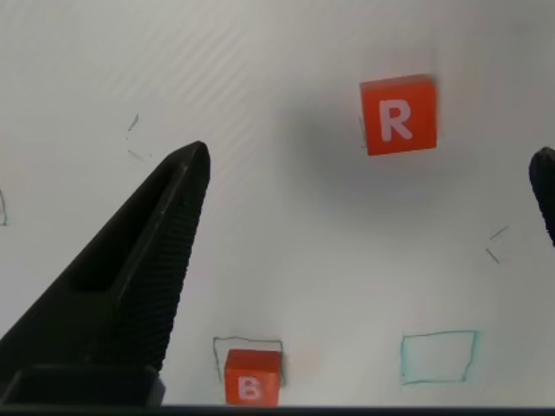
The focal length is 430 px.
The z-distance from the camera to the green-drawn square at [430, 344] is 24.7 centimeters.
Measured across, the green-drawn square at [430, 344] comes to 4.3 centimeters.
